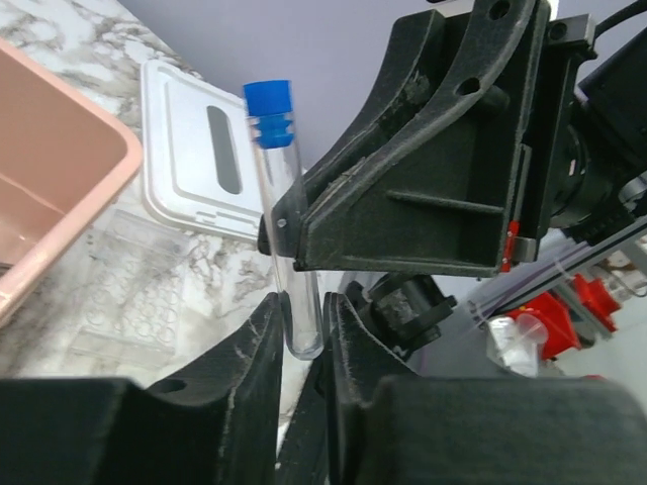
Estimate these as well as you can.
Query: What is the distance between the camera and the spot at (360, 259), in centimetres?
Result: roughly 13 centimetres
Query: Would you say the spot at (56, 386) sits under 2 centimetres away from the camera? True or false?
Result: false
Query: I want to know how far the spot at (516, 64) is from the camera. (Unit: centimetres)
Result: roughly 15 centimetres
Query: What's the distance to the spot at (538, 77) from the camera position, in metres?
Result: roughly 0.16 metres
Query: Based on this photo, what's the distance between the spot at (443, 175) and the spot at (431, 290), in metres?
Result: roughly 0.34 metres
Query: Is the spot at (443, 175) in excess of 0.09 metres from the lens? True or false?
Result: true
